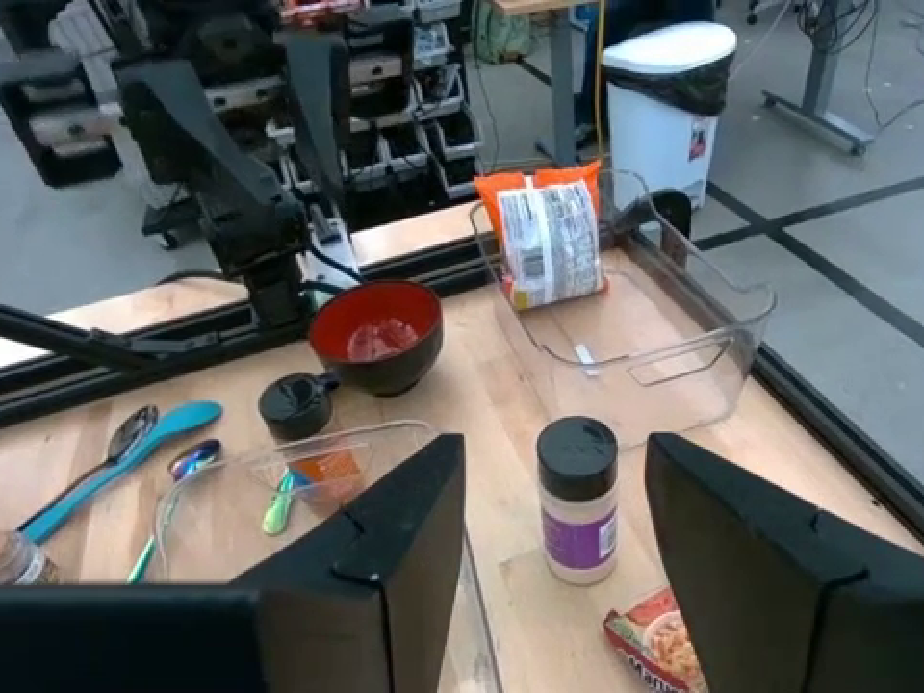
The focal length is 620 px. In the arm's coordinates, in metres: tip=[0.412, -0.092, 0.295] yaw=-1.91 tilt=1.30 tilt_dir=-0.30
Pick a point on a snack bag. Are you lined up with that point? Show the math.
Snack bag: pixel (663, 643)
Spot straight below the gripper: below the picture
Gap right in the picture ≈ 0.047 m
Gap up in the picture ≈ 0.094 m
Picture right, in the arm's axes = (cos(yaw), sin(yaw)) = (cos(-1.91), sin(-1.91)) = (-0.333, -0.943)
Picture up, in the arm's axes = (-sin(yaw), cos(yaw)) = (0.943, -0.333)
Move = gap right * picture right + gap up * picture up = 0.047 * (-0.333, -0.943) + 0.094 * (0.943, -0.333) = (0.073, -0.076) m
Target = tip + move = (0.412, -0.092) + (0.073, -0.076) = (0.485, -0.168) m
Length of the move = sqrt(0.073^2 + (-0.076)^2) = 0.105 m
Lined up (within 0.02 m)? 0.105 >= 0.02, so no
